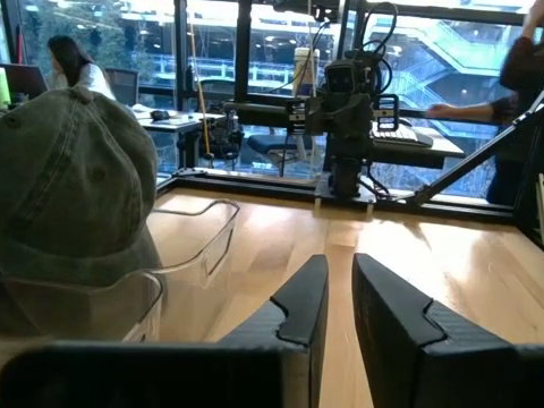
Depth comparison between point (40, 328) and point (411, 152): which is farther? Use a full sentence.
Of point (40, 328) and point (411, 152), the more distant from the viewpoint is point (411, 152).
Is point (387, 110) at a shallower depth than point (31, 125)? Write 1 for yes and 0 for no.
0
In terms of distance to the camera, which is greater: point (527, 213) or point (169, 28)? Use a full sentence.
Of the two, point (527, 213) and point (169, 28), the farther is point (169, 28).
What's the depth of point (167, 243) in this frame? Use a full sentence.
The range from the camera to point (167, 243) is 56.8 cm.
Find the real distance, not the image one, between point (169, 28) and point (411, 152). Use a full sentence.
Between point (169, 28) and point (411, 152), the distance is 310.9 cm.
